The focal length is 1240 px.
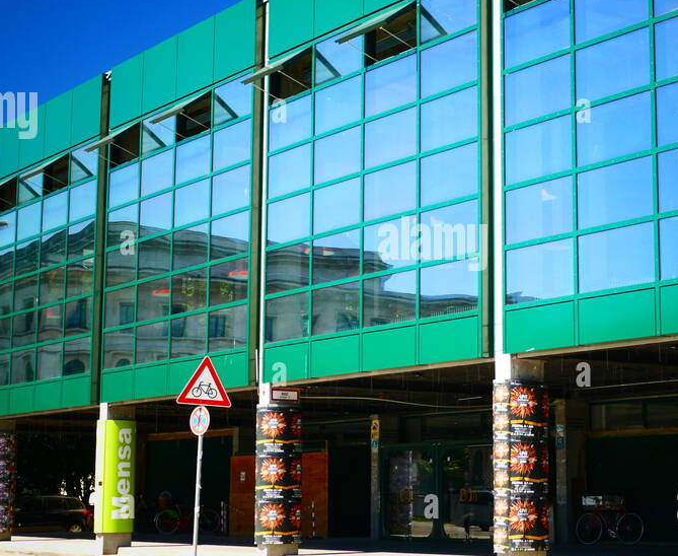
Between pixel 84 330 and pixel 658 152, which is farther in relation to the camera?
pixel 84 330

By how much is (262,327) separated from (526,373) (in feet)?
25.3

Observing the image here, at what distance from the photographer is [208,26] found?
3006cm

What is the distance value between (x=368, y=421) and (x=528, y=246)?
666 inches

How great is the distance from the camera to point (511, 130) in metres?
21.9

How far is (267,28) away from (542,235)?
10.1 m

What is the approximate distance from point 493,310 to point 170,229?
11482 mm

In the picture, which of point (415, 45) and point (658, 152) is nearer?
point (658, 152)

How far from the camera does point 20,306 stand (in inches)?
1490

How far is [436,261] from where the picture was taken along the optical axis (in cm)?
2303

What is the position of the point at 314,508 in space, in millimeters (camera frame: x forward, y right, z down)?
(38309, -740, 7132)

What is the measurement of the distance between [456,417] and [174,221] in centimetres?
948

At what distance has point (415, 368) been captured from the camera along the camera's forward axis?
77.3 feet

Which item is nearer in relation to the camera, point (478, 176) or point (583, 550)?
point (478, 176)

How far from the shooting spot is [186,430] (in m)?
44.8

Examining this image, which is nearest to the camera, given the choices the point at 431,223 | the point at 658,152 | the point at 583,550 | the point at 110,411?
the point at 658,152

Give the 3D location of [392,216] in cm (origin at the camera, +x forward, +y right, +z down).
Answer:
(2419, 106, -120)

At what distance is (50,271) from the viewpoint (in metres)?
36.3

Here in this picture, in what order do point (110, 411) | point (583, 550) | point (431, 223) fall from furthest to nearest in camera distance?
point (110, 411) → point (583, 550) → point (431, 223)

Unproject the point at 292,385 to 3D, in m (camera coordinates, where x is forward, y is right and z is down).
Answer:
(26.77, -0.99, 2.31)

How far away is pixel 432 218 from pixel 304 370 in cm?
480

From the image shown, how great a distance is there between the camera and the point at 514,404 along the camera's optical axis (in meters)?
21.3

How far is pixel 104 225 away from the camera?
33.8 metres
